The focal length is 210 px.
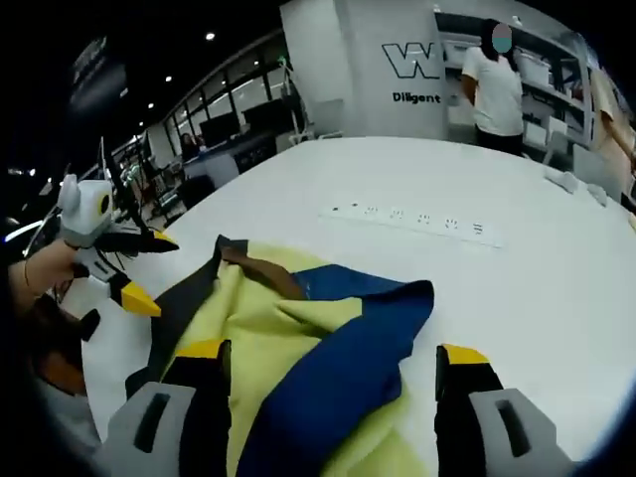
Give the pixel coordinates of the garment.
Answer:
(298, 337)

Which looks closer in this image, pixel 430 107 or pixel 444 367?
pixel 444 367

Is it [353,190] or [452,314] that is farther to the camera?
[353,190]

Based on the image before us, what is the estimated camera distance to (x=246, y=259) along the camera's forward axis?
250 mm

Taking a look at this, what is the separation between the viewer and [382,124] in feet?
6.754

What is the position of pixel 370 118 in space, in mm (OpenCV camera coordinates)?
(471, -1511, 2064)

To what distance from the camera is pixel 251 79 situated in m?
2.621

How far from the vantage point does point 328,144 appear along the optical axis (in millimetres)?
799

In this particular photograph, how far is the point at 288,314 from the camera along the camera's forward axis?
16.6 cm

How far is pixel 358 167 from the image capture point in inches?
19.81

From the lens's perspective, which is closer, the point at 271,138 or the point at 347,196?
the point at 347,196

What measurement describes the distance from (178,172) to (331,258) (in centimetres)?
475.2

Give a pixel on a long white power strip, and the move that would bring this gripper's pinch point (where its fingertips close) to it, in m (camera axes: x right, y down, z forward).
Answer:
(417, 221), offset (0.119, -0.097, 0.161)

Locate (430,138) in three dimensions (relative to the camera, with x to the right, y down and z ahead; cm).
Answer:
(113.0, -123.5, 191.4)

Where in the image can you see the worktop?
[517, 288]

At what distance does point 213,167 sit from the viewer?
74.46 inches

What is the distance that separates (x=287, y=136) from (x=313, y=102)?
0.493 m

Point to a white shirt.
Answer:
[495,89]

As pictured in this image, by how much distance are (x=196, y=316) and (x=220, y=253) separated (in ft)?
0.323

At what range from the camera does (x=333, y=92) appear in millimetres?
1763

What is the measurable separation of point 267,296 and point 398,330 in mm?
147
